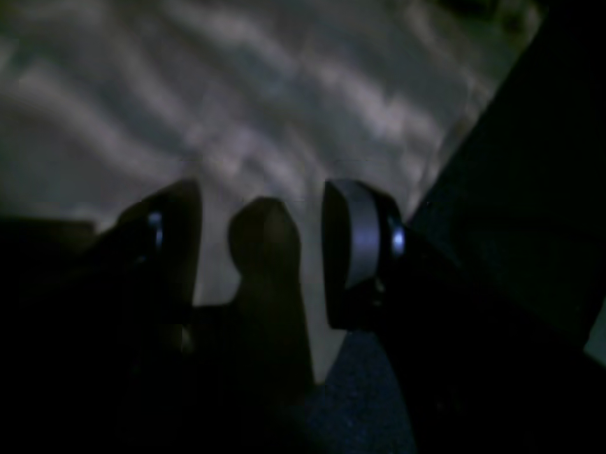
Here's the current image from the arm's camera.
Checking: how far is the t-shirt near column 162, row 107 from my camera right now in cm? Leave out the unit.
14.2
Check whether point column 170, row 111 lies at a greater depth than point column 341, row 100. (yes/no)
No.
Depth reading at point column 113, row 149 in cm? Leave out the unit.
13.1
I need to know which of point column 253, row 44 and point column 463, row 96 is farther from the camera.
point column 463, row 96
Work out how far point column 523, row 56 is from the camera's viewpoint. [cm] Leave out the unit.
24.0
From this vantage point, how far off is point column 217, row 42 in cm? Leave out the unit.
15.7
What is the true 3D distance from point column 170, row 111 to the t-shirt near column 162, row 107 in cm? Leave out the unit.
0.4
